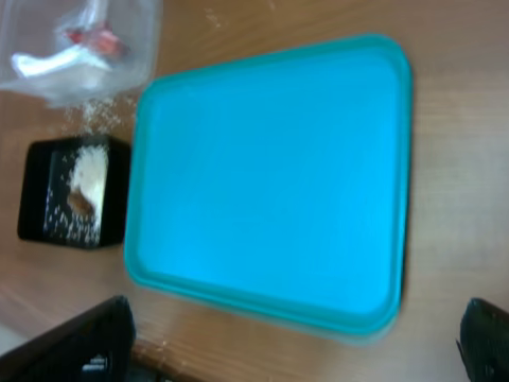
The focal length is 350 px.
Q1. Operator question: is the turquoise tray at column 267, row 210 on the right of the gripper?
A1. no

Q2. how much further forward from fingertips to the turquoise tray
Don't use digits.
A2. twelve inches

